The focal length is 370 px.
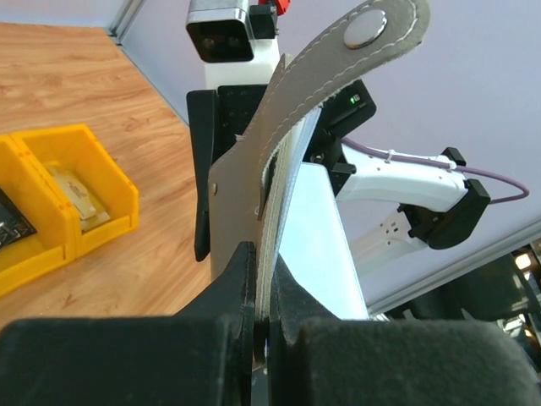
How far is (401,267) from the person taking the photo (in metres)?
0.952

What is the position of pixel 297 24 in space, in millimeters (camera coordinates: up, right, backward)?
(399, 60, -820)

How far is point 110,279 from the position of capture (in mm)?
540

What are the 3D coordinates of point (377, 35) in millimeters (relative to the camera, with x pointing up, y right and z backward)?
(35, 23, -77)

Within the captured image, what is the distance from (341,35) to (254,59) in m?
0.190

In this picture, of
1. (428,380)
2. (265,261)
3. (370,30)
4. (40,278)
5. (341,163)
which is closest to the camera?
(428,380)

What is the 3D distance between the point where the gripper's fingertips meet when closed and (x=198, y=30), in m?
0.169

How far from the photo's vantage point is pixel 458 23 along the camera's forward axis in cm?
71.8

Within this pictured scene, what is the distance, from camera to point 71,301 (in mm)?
483

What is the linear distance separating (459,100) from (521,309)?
2179 mm

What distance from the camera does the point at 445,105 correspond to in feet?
2.560

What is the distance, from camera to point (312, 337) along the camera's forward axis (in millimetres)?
39

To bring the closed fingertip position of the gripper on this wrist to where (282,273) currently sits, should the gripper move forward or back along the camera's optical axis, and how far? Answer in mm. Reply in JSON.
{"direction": "back", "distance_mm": 41}

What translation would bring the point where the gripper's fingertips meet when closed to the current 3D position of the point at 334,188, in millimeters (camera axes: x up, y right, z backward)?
(36, 73, -251)

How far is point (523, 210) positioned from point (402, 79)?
394 millimetres

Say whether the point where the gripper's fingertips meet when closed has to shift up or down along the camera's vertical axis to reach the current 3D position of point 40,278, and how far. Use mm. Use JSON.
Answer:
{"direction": "down", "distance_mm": 80}

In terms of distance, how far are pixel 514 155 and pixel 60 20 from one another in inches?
40.25

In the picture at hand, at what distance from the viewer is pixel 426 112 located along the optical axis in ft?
2.615

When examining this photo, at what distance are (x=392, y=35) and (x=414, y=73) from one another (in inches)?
31.18

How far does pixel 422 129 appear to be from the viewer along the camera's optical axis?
32.08 inches

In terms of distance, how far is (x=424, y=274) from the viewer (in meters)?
0.937

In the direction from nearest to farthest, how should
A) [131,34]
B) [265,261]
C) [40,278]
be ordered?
[265,261] → [40,278] → [131,34]

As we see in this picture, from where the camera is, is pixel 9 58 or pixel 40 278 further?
pixel 9 58

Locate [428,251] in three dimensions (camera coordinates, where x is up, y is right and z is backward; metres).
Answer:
(-0.121, 0.393, -0.911)

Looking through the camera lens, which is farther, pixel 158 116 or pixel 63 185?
pixel 158 116

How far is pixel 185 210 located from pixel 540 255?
560.2 cm

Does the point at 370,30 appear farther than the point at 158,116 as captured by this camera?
No
